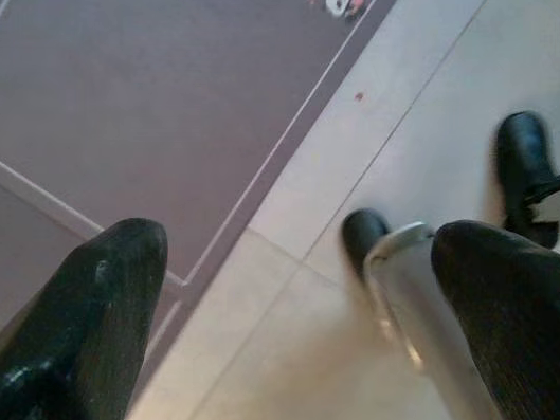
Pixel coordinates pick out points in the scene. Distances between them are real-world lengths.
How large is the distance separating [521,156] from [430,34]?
203 mm

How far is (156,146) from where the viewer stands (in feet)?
1.929

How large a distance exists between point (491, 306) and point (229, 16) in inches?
22.42

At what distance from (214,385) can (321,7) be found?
21.81 inches

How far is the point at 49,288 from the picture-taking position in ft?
0.213

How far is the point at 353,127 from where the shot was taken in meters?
0.593

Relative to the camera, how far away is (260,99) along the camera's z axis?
22.91 inches

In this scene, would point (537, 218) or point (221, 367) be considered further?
point (221, 367)

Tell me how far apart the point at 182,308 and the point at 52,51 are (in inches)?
15.71

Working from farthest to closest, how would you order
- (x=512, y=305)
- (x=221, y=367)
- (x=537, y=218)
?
1. (x=221, y=367)
2. (x=537, y=218)
3. (x=512, y=305)

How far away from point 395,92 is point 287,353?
1.316 feet

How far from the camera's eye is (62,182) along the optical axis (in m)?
0.595

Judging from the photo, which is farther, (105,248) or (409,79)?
(409,79)

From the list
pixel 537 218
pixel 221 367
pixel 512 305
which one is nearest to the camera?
pixel 512 305

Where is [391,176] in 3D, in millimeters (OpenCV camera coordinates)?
(155, -48, 603)

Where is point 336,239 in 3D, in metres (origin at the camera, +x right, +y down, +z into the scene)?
(0.079, 0.042, 0.613)

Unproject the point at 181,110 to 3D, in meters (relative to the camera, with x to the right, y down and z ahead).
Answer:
(-0.135, -0.136, 0.582)

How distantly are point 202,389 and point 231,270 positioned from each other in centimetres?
18.7

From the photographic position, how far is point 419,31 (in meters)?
0.578

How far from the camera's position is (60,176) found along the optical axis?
1.948ft

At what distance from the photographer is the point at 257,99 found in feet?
1.909

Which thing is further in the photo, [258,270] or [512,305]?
[258,270]

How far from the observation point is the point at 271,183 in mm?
600
